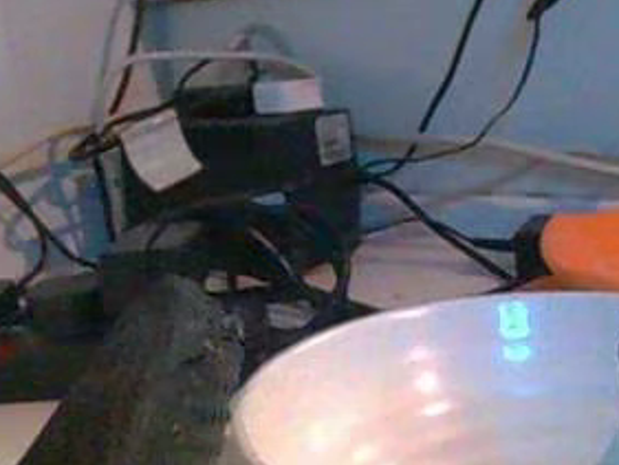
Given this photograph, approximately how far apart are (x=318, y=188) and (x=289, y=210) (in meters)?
0.095

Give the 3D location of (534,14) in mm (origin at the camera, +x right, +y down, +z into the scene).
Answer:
(128, -124, 512)

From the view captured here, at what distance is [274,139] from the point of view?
61.2 centimetres

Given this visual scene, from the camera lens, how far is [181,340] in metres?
0.087

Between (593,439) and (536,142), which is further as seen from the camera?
(536,142)

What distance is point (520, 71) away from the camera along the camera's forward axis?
60.2cm

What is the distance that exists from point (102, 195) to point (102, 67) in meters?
0.119

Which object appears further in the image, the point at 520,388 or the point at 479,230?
the point at 479,230

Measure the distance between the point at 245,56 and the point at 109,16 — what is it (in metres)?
0.139

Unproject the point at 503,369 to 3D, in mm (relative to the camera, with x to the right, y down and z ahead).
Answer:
(59, 42, 270)

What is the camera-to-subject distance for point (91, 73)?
29.46 inches

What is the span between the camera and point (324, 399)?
0.252 m

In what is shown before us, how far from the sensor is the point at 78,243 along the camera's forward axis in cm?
72.6

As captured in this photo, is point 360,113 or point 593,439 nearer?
point 593,439

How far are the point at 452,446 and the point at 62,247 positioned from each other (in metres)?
0.490

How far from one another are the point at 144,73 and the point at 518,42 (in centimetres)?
31.5

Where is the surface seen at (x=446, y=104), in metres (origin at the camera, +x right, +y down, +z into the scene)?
(0.098, -0.090, 0.642)

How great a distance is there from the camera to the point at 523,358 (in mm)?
271

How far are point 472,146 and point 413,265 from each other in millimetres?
104

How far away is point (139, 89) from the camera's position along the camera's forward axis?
0.751m

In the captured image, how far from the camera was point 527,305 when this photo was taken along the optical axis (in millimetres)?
281
